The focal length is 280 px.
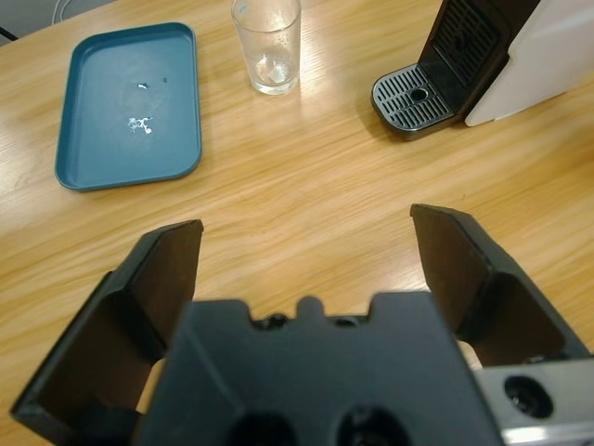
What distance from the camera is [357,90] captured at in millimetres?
355

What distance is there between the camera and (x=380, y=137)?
336 mm

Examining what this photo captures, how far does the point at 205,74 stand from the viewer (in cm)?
36.4

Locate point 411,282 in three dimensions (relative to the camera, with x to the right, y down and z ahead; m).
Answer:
(0.113, 0.043, 0.288)

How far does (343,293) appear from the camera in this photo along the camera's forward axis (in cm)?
28.5

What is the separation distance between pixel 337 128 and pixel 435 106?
0.375 ft

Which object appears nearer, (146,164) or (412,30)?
(146,164)

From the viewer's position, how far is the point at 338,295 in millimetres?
284

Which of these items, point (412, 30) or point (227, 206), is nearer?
point (227, 206)

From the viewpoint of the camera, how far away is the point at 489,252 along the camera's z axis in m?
0.077

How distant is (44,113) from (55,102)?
0.020 meters

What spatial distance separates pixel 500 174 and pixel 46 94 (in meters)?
0.585

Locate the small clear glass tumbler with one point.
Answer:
[266, 45]

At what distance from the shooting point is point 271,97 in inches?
13.90

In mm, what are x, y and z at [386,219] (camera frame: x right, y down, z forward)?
(93, -24, 306)

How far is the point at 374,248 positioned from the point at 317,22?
1.093 feet

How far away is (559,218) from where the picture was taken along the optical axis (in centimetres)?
30.5

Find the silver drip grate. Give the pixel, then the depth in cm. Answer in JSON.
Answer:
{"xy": [413, 98], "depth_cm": 32.4}

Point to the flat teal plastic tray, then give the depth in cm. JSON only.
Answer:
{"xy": [129, 103], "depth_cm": 34.8}

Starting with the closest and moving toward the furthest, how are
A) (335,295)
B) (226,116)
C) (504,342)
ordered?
(504,342) → (335,295) → (226,116)
